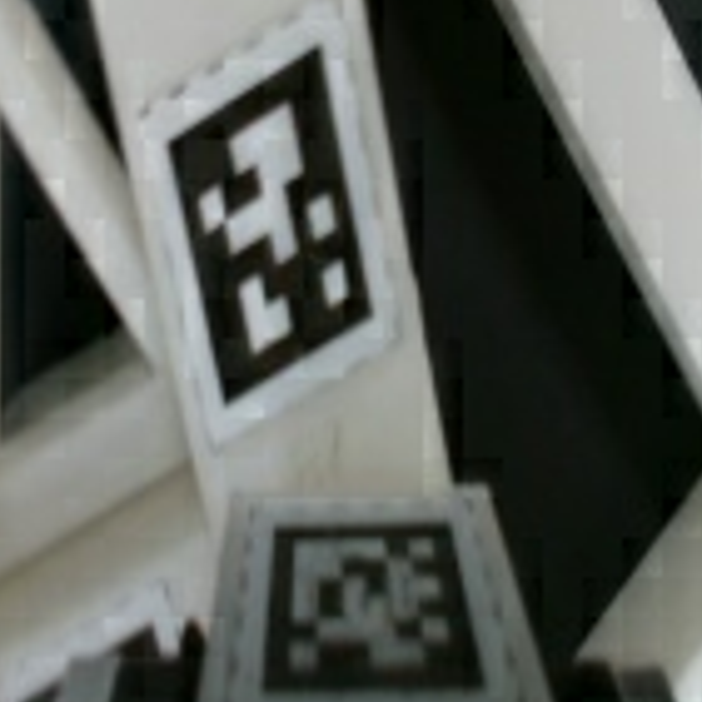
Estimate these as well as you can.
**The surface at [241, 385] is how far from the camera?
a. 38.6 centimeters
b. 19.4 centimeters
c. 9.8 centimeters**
c.

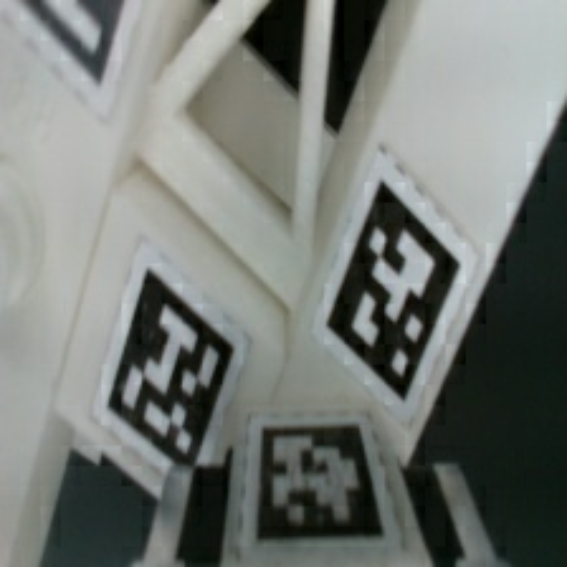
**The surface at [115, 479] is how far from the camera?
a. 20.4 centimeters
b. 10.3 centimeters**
a.

